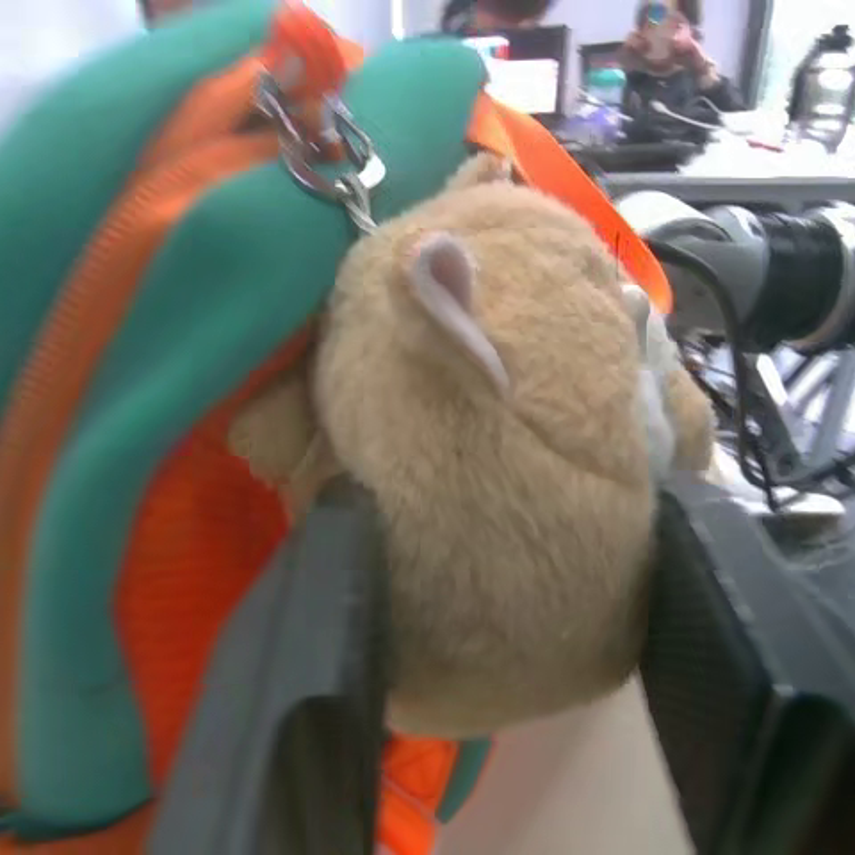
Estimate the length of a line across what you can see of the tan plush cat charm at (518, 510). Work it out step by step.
Real size ≈ 6.6 cm
Edge pixels: (364, 239), (619, 686)
Size in the image = sqrt((619 - 364)^2 + (686 - 239)^2) = 515 px
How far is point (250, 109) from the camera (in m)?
0.101
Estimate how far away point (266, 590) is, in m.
0.072
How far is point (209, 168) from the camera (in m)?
0.095
